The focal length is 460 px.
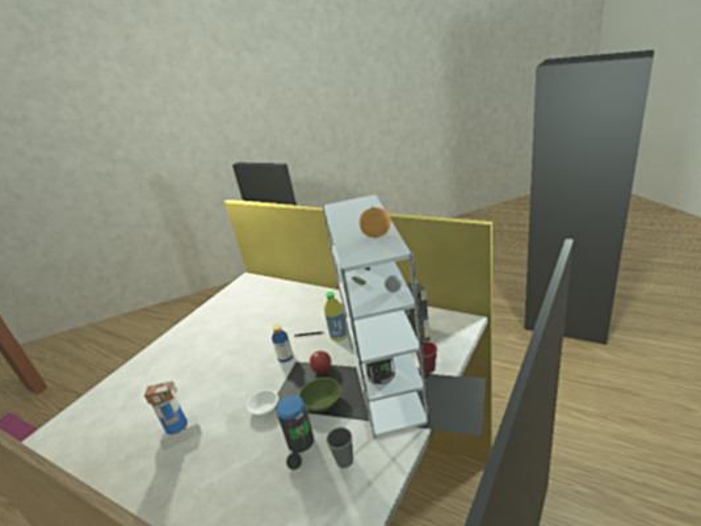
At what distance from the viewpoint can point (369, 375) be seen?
3.954 ft

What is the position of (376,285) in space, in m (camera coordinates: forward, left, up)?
(1.150, -0.065, -0.058)

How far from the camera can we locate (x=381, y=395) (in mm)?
1176

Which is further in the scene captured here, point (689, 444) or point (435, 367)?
point (689, 444)

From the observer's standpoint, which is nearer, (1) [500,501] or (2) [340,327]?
(1) [500,501]

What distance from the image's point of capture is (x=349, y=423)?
1296mm

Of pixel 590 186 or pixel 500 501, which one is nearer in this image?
pixel 500 501

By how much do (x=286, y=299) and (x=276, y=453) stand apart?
784mm

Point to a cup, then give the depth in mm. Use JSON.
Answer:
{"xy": [339, 440], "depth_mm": 1187}

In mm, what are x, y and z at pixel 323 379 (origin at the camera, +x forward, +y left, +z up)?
(1417, 84, -368)

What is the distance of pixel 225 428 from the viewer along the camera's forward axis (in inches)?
53.35

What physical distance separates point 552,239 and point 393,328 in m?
1.583

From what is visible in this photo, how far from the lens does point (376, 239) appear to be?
42.44 inches

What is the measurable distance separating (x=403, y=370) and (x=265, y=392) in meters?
0.464

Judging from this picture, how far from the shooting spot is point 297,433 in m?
1.190

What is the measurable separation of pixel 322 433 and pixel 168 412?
17.03 inches

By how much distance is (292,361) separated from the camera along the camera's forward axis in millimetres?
1576

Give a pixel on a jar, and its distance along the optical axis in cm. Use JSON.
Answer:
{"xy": [296, 424], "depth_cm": 117.6}

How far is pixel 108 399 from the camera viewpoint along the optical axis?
1.554 metres

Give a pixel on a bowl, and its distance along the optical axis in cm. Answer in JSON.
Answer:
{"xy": [263, 403], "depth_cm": 141.4}
